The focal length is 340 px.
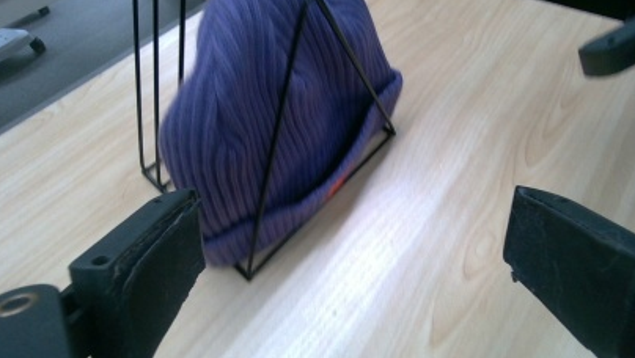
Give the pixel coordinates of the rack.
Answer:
(156, 90)

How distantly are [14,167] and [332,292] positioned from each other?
34.7 cm

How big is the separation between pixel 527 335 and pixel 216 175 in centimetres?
23.0

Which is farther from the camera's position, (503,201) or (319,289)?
(503,201)

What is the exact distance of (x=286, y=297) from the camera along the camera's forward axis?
256mm

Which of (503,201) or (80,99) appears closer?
(503,201)

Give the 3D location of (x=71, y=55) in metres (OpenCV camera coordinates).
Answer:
(-1.040, -0.522, 1.432)

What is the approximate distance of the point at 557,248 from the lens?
78mm

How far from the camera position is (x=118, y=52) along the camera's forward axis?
142.2cm

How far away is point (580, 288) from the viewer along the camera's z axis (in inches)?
2.84

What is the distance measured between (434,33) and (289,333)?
1.248 feet

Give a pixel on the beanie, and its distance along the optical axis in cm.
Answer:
(288, 112), 20.1 cm

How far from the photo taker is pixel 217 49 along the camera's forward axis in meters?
0.154

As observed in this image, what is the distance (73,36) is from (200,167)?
70.75 inches

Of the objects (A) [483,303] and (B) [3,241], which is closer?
(A) [483,303]

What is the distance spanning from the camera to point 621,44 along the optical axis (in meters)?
0.156

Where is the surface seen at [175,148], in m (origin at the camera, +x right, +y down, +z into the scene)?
(-0.073, -0.016, 0.174)

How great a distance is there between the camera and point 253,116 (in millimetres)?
178

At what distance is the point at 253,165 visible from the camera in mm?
196
